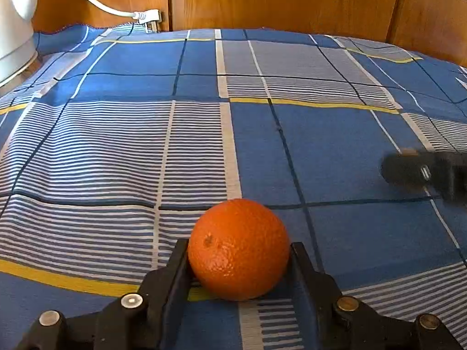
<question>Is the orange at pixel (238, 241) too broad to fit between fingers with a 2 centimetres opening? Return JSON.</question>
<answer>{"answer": true}</answer>
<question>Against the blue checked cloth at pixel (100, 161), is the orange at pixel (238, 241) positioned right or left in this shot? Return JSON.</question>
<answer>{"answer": "right"}</answer>
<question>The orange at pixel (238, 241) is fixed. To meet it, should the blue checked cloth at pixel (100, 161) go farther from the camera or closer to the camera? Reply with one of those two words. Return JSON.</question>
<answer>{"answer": "closer"}</answer>
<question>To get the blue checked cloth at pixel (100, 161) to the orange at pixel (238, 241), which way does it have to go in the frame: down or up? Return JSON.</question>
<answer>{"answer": "down"}</answer>
